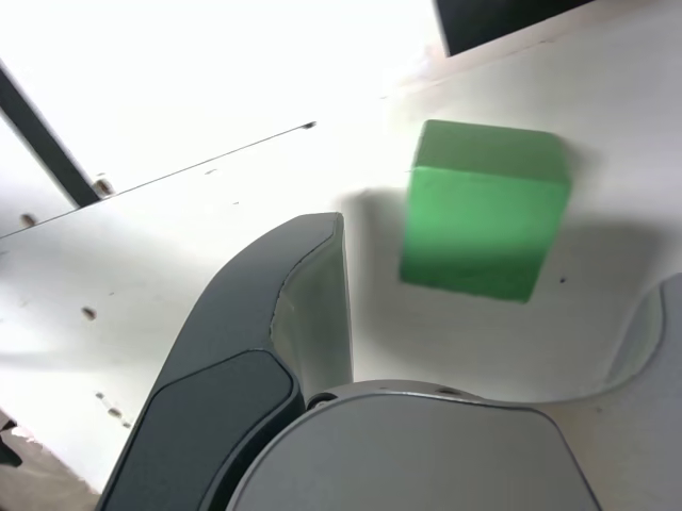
**What's the range from the camera to the green cube at pixel (486, 211), in inches? Format: JSON**
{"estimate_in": 4.3}

**Depth reading at the spot at (177, 234), in inches? Format: JSON**
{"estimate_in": 7.9}

**Work out whether the spot at (265, 122) or the spot at (238, 230) is the more distant one. Format: JSON**
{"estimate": "spot at (238, 230)"}

**Camera-wise, the spot at (553, 149) or the spot at (210, 418), which is closer? Format: JSON**
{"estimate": "spot at (210, 418)"}

**The spot at (96, 35) or the spot at (502, 216): which one is farther away from the camera? Format: JSON**
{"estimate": "spot at (96, 35)"}

**how far apart the spot at (177, 234) and the green cube at pixel (486, 211)
Measure in inches. Format: JSON**
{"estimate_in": 5.8}

